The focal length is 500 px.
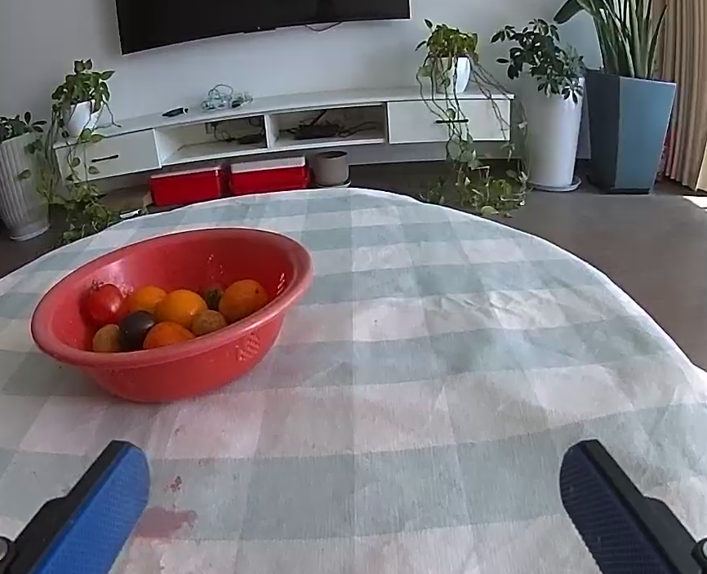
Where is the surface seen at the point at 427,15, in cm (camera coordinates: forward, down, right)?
(204.4, -124.6, 33.8)

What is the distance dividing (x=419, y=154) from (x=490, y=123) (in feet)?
1.708

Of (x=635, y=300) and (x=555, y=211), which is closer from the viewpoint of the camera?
(x=635, y=300)

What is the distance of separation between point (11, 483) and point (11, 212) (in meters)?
2.340

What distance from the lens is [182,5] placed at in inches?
76.55

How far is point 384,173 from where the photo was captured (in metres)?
2.336

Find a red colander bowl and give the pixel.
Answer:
[270, 340]

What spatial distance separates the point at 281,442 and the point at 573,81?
2.073 metres

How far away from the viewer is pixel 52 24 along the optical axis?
192.4cm

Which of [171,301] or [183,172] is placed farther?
[183,172]

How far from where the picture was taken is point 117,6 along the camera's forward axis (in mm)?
1907

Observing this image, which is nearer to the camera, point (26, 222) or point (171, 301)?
point (171, 301)

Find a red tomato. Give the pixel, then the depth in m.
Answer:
[104, 303], 0.337 m

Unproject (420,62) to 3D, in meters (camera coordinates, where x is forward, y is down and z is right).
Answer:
(2.180, -1.058, 0.312)

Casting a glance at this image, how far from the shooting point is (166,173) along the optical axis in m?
2.167

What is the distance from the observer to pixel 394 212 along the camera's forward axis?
57.6cm

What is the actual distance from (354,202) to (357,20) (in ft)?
5.900

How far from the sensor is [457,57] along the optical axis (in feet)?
6.081

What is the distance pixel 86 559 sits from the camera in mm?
75
